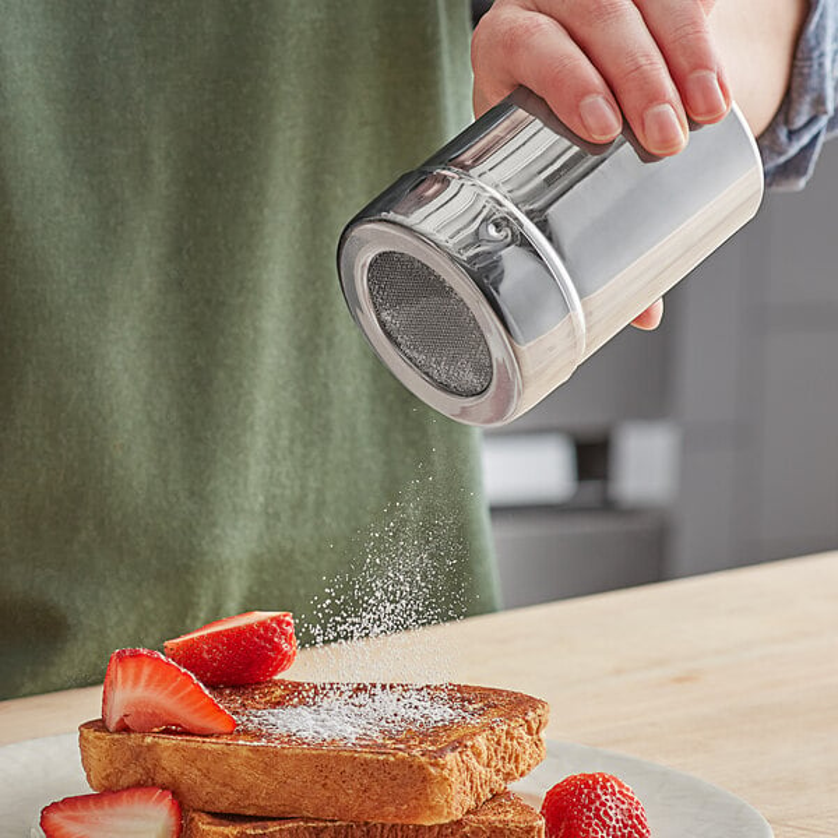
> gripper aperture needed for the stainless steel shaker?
5.9 cm
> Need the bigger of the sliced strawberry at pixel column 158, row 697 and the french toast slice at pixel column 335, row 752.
The french toast slice
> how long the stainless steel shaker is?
9.9 cm
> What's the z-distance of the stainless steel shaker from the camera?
49.9 cm
